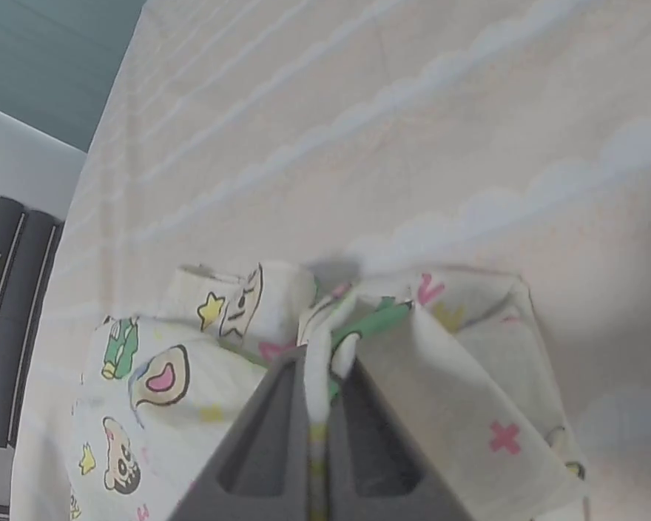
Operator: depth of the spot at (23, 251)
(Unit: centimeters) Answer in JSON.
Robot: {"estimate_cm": 161.6}
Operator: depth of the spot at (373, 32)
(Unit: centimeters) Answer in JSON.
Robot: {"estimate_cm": 20.1}
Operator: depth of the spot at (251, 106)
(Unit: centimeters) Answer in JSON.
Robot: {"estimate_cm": 27.5}
